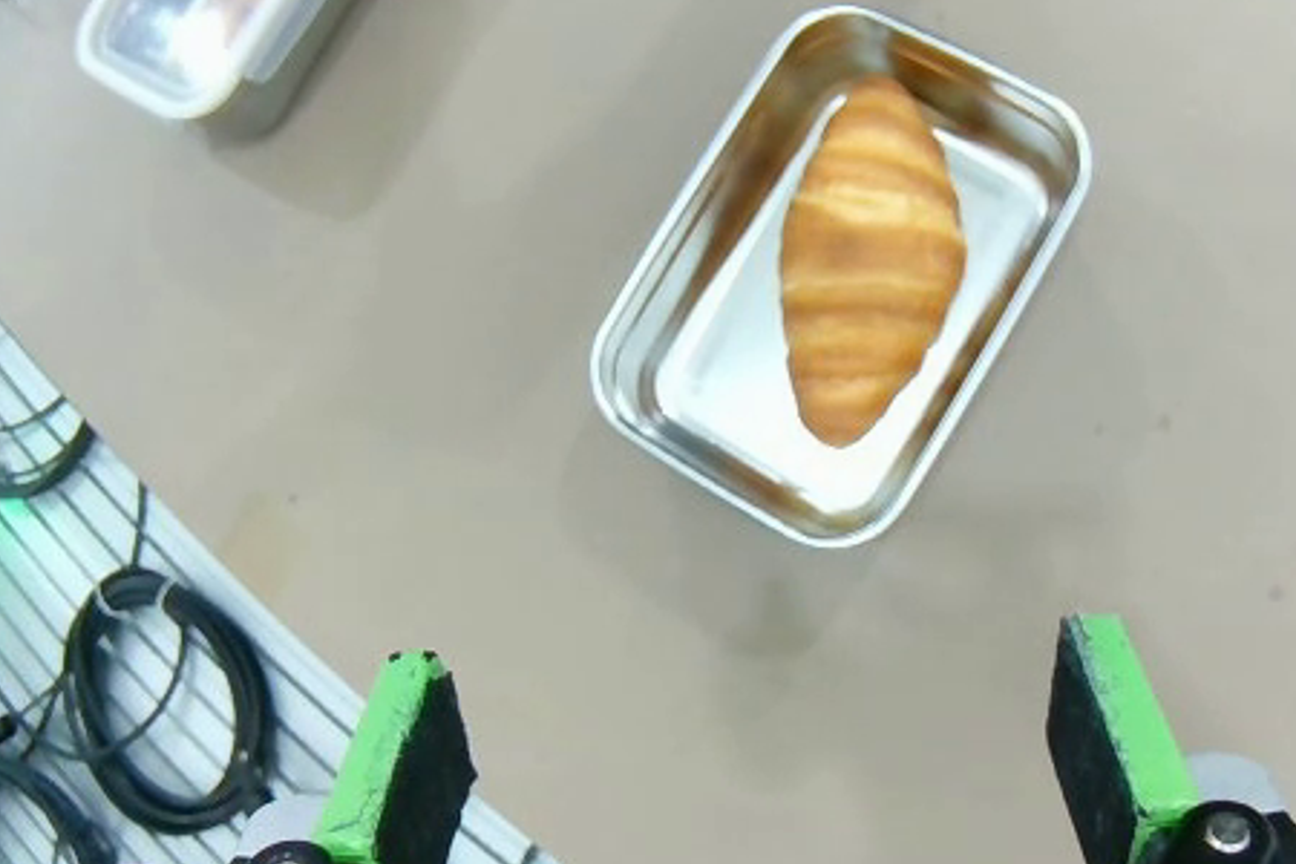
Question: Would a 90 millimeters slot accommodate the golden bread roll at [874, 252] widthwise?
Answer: yes

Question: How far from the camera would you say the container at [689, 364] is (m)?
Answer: Approximately 0.429 meters.

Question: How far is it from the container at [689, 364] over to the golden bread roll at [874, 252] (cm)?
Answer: Estimated: 9.8 centimeters.

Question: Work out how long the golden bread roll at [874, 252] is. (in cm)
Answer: Around 13.7 centimeters, longest side.

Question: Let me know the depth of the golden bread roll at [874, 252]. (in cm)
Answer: Around 37.2 centimeters.

